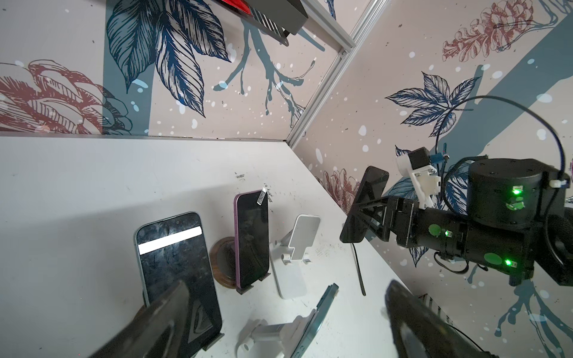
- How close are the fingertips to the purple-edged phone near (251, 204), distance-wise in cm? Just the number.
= 24.6
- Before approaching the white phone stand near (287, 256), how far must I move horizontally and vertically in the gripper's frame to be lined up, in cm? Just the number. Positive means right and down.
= (0.8, 23.3)
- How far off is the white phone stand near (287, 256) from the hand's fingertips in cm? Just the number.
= 32.9
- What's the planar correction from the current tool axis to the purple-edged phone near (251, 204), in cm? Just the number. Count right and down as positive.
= (-5.2, 10.4)
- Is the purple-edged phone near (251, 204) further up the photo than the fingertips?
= yes
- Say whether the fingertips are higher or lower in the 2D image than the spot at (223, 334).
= higher
